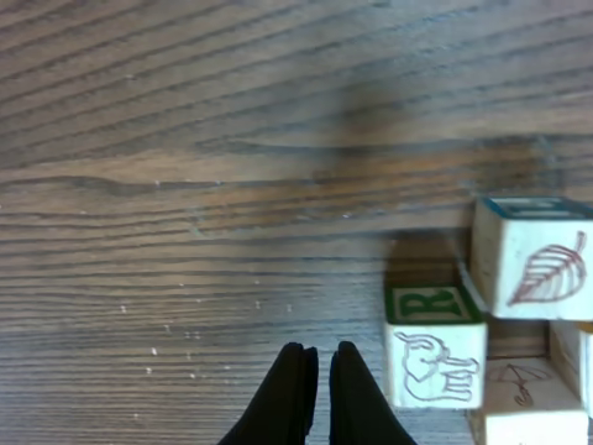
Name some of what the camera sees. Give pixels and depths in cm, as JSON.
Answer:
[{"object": "elephant cube", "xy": [433, 352], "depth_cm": 12.2}, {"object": "leaf cube", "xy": [542, 258], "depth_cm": 10.9}]

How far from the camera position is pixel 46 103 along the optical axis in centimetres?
15.2

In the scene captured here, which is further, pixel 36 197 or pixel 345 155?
pixel 36 197

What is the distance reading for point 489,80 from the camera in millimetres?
126

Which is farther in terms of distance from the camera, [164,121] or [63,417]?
[63,417]

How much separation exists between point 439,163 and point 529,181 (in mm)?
30

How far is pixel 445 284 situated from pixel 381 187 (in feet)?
0.144

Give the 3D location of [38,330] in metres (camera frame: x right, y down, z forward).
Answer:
(-0.116, 0.049, 0.183)

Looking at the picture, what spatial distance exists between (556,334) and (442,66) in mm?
99

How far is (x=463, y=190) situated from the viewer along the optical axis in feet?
0.447

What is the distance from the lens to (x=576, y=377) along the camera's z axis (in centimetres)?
12.3

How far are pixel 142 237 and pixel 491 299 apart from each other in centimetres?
12.8

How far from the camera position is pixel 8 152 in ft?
0.527

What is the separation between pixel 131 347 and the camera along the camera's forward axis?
17.7 cm

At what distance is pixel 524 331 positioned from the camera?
0.146 meters

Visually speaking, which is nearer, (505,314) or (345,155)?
(505,314)

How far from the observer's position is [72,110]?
0.152m

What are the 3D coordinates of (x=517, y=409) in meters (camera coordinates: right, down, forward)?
(0.071, 0.060, 0.125)
